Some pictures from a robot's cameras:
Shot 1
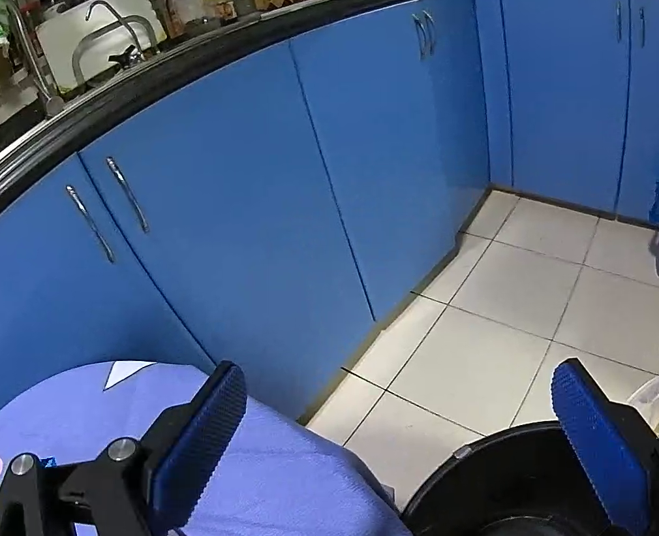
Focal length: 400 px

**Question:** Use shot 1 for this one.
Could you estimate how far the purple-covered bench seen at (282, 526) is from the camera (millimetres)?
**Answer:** 189 millimeters

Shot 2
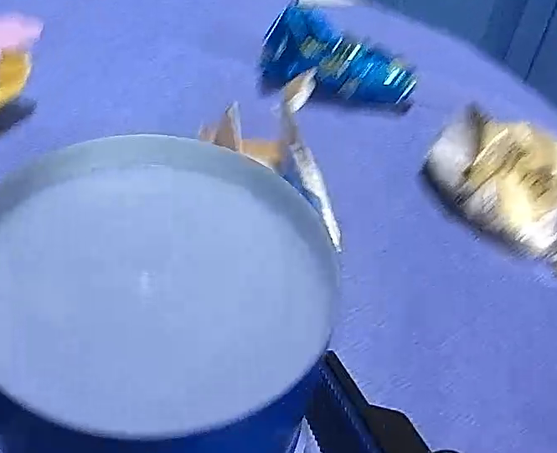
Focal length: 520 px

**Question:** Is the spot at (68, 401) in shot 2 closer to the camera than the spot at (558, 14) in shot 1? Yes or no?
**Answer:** Yes

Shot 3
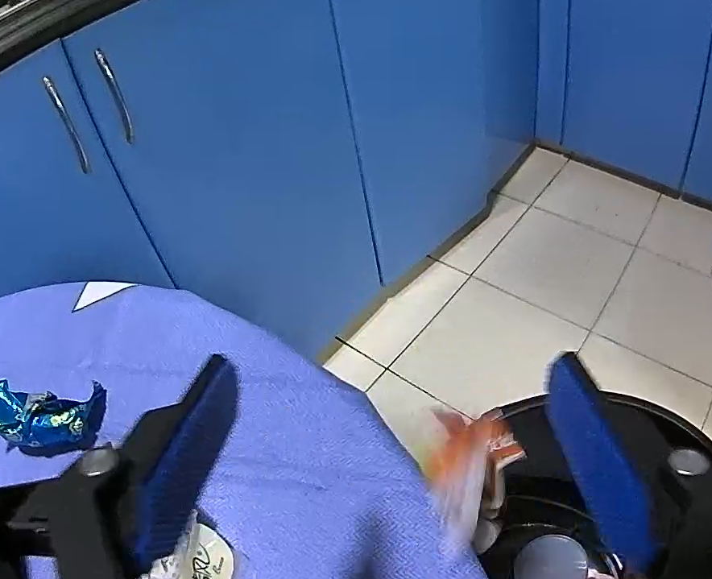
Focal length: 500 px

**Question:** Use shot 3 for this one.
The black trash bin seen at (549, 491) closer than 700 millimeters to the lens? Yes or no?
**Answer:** Yes

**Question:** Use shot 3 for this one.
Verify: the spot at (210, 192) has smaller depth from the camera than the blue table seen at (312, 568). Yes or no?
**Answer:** No

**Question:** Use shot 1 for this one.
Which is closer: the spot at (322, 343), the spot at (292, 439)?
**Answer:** The spot at (292, 439)

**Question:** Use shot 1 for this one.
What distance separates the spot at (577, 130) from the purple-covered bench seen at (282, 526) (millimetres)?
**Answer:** 1237 millimeters

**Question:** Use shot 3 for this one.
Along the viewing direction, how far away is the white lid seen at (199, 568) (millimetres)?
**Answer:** 188 millimeters

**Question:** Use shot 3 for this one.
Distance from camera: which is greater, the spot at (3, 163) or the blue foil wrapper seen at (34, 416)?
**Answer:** The spot at (3, 163)

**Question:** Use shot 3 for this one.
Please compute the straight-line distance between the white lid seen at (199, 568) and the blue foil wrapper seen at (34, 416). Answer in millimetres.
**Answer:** 129 millimeters

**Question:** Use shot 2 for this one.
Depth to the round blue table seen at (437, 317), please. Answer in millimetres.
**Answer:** 179 millimeters

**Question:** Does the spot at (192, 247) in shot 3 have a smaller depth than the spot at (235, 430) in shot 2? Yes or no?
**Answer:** No

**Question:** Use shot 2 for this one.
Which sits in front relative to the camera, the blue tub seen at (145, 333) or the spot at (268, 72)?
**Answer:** The blue tub seen at (145, 333)

